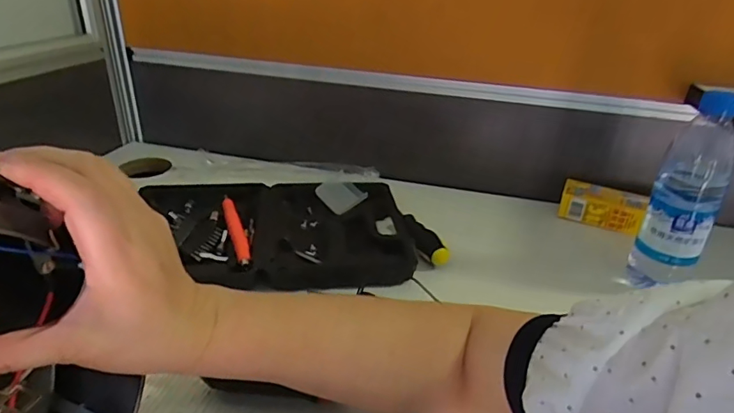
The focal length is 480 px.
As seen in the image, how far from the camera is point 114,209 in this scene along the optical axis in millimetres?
234

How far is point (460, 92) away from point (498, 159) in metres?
0.122

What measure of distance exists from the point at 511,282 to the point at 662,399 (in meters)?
0.319

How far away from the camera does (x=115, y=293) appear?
228 millimetres

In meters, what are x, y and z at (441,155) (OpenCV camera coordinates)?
(0.114, -0.078, 0.737)

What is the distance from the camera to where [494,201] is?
73.0 centimetres

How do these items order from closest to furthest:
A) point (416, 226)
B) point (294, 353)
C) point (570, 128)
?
1. point (294, 353)
2. point (416, 226)
3. point (570, 128)

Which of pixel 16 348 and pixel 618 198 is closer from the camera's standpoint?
pixel 16 348

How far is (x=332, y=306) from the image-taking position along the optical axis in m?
0.328

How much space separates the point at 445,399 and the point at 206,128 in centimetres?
67.6

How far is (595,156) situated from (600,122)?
0.176ft

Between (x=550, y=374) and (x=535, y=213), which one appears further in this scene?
(x=535, y=213)

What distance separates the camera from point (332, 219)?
2.097 ft

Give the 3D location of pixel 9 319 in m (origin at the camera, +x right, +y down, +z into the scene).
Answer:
(-0.193, 0.061, 0.265)

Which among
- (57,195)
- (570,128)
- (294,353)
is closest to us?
(57,195)

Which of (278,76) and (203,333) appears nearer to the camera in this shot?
(203,333)

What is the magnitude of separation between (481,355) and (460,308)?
48 millimetres

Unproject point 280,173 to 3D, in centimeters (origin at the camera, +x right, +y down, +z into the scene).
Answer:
(-13.6, -5.2, 77.0)

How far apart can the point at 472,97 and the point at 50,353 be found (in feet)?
1.934

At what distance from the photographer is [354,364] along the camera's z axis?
31.5cm

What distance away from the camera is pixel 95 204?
22.0 cm

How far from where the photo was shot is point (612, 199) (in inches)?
25.87

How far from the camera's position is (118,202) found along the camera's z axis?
0.786 ft
